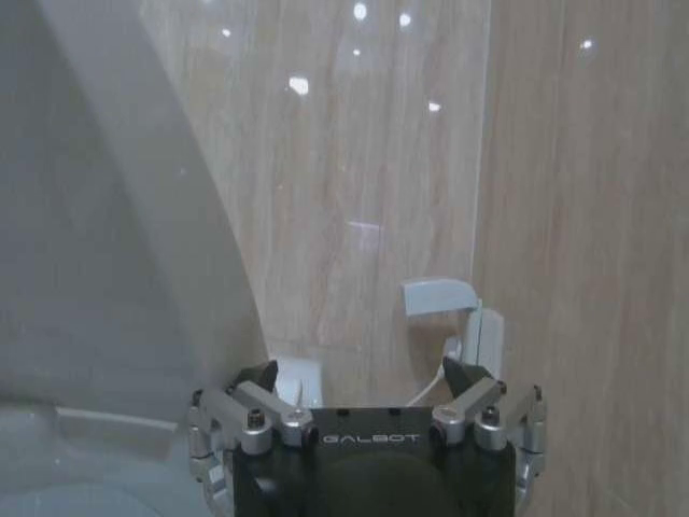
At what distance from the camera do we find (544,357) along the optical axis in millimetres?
364

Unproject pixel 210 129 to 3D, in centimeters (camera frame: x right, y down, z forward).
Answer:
(-27.4, -20.4, 69.3)

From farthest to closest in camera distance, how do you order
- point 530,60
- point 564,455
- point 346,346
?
point 346,346, point 530,60, point 564,455

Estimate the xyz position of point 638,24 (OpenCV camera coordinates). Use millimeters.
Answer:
(221, -138, 264)

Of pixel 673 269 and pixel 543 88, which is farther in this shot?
pixel 543 88

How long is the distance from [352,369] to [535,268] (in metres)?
0.378

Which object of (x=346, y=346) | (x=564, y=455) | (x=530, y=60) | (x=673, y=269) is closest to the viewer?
(x=673, y=269)

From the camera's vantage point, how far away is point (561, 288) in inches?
13.40

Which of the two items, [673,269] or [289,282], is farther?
[289,282]

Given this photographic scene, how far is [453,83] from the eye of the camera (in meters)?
0.711

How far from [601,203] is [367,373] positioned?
465 mm

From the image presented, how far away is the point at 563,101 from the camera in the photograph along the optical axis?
358mm

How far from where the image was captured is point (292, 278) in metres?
0.682

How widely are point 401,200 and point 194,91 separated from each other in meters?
0.445

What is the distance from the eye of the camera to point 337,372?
675 mm

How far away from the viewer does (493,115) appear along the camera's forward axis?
1.865ft

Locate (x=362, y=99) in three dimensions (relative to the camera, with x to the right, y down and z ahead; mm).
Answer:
(29, -253, 706)

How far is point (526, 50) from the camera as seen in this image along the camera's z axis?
1.492 ft

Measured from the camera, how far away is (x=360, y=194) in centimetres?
69.6

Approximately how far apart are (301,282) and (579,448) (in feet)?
1.607

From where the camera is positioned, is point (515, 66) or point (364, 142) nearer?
point (515, 66)

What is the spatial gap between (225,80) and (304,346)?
1.404ft

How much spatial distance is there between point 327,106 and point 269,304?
0.318 meters
